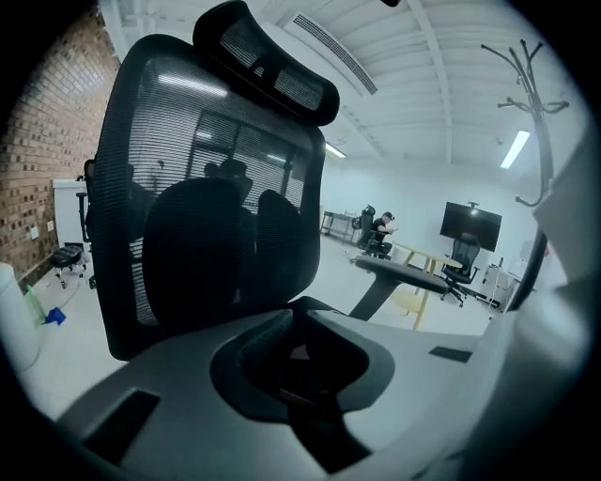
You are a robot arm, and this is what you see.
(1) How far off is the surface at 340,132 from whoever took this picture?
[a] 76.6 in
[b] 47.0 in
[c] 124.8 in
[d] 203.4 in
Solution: [d]
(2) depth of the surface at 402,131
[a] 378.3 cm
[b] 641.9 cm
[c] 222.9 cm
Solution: [a]
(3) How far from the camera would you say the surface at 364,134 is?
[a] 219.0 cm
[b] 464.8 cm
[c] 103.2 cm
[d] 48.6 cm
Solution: [b]
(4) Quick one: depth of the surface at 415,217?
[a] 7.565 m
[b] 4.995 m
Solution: [b]
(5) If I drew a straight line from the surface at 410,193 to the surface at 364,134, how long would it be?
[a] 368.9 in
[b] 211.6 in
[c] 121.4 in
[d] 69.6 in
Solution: [c]
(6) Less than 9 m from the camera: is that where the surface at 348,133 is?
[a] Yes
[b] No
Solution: [a]
